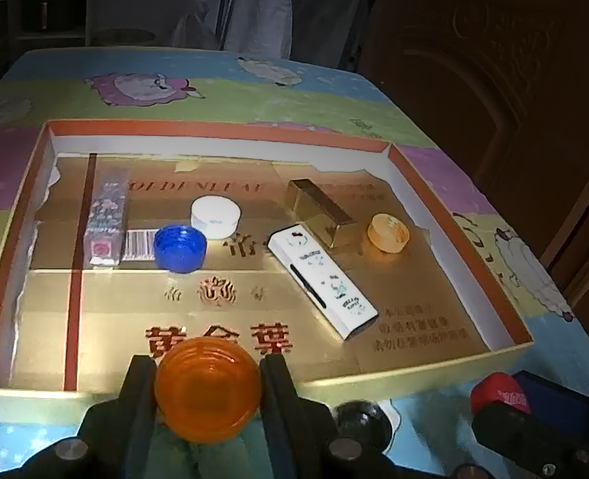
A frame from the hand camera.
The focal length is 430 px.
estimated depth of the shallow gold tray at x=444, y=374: 8 in
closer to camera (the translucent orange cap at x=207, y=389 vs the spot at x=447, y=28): the translucent orange cap at x=207, y=389
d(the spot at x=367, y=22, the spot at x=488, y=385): 49 in
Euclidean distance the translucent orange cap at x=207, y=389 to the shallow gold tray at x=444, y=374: 6 in
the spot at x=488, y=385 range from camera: 6 in
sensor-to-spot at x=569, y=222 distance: 23 in
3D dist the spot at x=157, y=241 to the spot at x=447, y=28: 34 in
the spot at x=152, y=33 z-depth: 71 in
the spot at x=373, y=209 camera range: 13 in
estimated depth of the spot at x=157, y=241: 9 in
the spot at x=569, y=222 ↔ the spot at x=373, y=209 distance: 18 in
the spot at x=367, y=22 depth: 46 in
